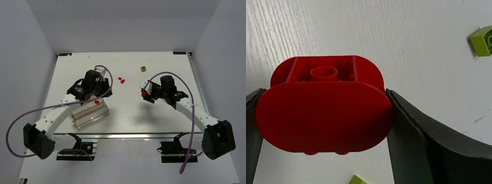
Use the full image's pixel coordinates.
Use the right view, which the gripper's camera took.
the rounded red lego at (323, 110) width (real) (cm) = 6.0
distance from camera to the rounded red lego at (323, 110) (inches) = 4.6
